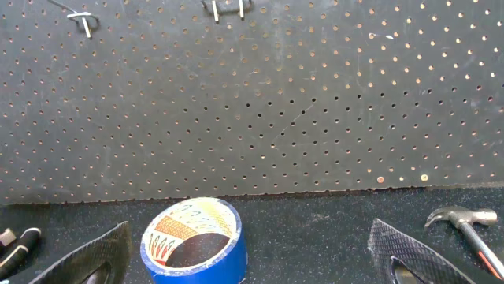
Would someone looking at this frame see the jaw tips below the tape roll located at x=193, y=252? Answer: No.
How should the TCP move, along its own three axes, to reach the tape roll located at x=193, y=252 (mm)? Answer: 63 mm left, 156 mm down, 111 mm forward.
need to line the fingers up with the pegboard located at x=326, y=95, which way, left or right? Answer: Right.
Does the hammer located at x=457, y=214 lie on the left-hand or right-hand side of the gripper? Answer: Right.
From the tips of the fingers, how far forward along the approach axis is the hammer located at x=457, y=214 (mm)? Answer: 129 mm.
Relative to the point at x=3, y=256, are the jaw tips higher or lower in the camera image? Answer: Higher.
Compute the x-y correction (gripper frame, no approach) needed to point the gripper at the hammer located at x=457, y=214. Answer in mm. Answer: 211 mm right, 115 mm down.
